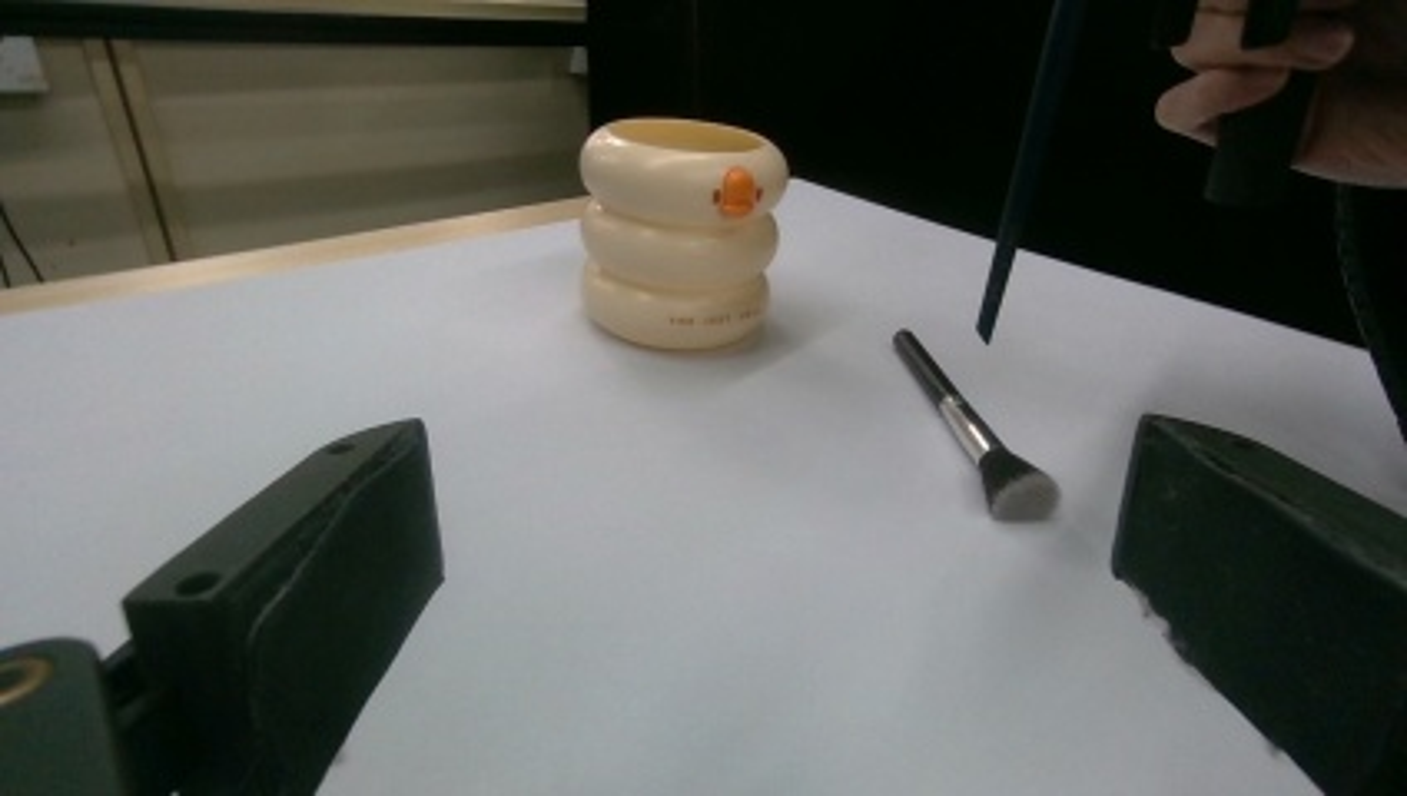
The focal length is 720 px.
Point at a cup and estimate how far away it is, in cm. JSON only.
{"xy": [685, 177], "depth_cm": 31.6}
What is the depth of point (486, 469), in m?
0.269
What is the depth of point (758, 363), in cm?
36.4
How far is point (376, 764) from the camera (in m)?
0.168
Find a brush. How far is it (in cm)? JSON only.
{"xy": [1023, 492], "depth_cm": 26.8}
